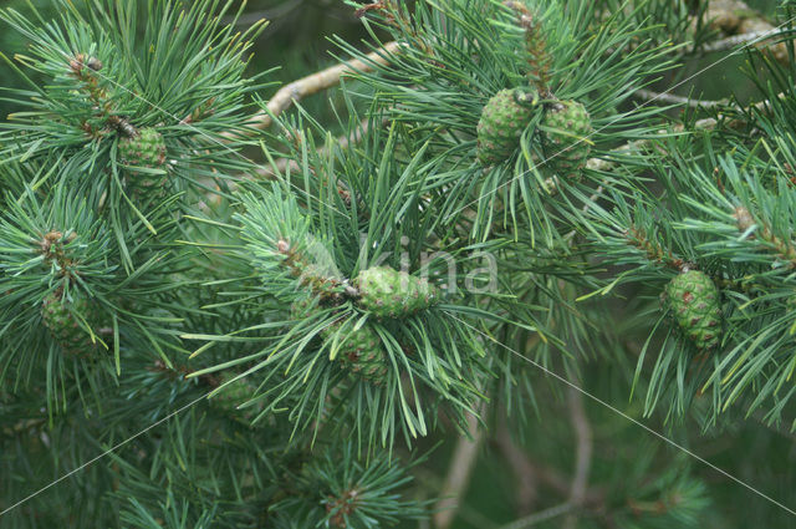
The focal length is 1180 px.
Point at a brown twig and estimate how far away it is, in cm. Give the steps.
Position in the image: (320, 84)
Endpoints: (245, 123), (399, 44)
Size in the image = √((399 - 245)² + (123 - 44)²) = 173 px
True size ≈ 11.0 cm
Distance = focal length · true size / size in the image = 1180 · 11.0 / 173 = 75.0 cm
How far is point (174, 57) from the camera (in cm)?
59.5
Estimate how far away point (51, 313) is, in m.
0.565
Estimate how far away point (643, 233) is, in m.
0.551
